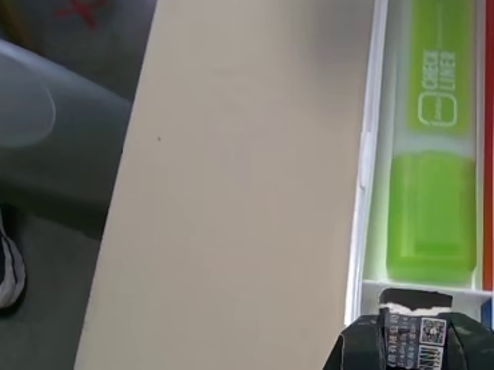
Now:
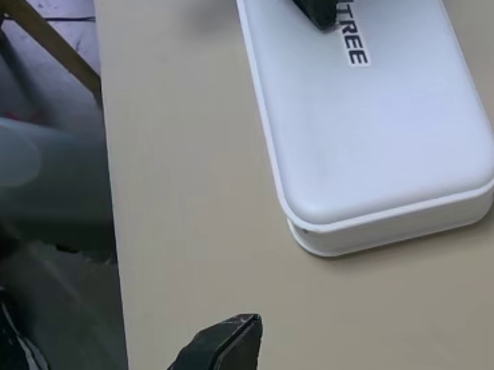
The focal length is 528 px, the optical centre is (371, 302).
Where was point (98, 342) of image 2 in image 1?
[85, 270]
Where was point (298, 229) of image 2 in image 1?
out of view
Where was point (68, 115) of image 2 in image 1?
[129, 16]
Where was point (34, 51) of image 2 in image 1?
out of view
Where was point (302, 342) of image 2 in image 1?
out of view
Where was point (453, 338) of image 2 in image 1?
out of view
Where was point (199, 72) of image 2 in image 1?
[282, 147]
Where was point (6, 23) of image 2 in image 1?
out of view
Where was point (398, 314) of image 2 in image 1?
out of view
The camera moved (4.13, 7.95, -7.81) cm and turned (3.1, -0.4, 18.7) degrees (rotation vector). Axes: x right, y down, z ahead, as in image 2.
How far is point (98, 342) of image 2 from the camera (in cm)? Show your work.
Match in image 1: (85, 270)
Lens distortion: small
Corrected for the turn = (85, 270) rotated by (-3.1, 0.4, -18.7) degrees = (98, 391)
Parallax in y = 391 − 342 = 49 px
Pixels from centre = 391 − 302 = 89 px
Depth = (focal length × move down − pixels from centre × move ahead) / parallax = (528 × 7.95 − 89 × (-7.81)) / 49 = (4197.6 − (-695.09)) / 49 = 4892.69 / 49 = 99.9 cm
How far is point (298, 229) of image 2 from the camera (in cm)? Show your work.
Match in image 1: out of view, so can't triangulate
Depth ≈ 20.4 cm
